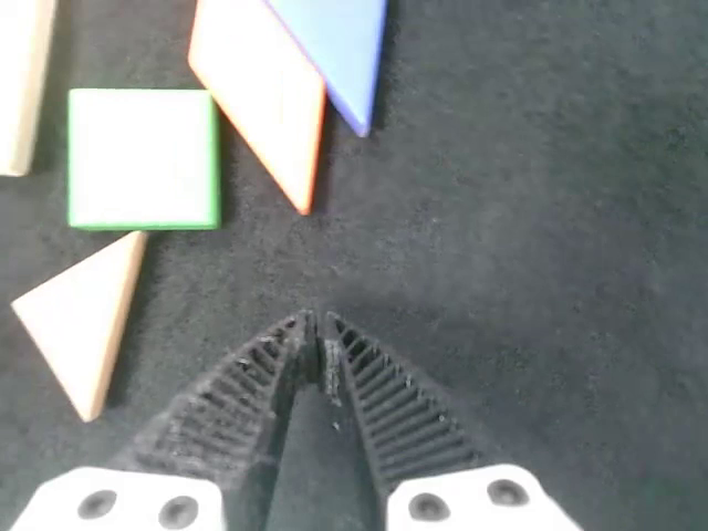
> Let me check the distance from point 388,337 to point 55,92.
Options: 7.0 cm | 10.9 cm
10.9 cm
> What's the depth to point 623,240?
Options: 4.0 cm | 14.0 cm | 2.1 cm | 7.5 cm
14.0 cm
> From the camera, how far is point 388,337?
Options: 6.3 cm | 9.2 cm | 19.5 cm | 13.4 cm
13.4 cm
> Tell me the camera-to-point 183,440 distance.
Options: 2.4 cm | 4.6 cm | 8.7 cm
8.7 cm
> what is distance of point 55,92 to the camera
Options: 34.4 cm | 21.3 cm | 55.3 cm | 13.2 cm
13.2 cm
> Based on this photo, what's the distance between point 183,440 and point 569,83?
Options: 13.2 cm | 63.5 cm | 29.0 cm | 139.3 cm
13.2 cm
